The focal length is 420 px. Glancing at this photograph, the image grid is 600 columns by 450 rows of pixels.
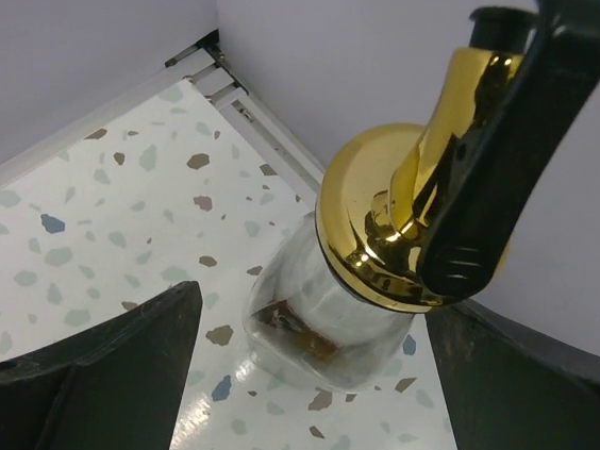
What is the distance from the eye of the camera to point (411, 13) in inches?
9.50

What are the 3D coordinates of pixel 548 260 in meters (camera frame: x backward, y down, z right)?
(-0.266, 0.023, 0.163)

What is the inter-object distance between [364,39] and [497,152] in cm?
24.7

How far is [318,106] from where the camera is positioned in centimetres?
36.9

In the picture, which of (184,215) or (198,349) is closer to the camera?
(198,349)

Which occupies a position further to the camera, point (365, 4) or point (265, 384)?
point (265, 384)

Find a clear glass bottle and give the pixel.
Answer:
(305,327)

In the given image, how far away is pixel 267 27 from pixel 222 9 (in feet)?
0.232

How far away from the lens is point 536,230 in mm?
260

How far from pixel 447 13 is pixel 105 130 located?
0.286 metres

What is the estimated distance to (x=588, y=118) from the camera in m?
0.198

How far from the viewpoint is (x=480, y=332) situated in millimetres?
96

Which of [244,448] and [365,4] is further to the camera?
[244,448]

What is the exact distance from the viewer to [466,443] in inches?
4.15

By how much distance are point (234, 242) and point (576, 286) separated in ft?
0.807

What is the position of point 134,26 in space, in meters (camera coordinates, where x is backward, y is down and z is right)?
(-0.359, -0.166, -0.138)

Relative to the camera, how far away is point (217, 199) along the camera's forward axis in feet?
1.159

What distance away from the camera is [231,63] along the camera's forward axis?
43.4 cm
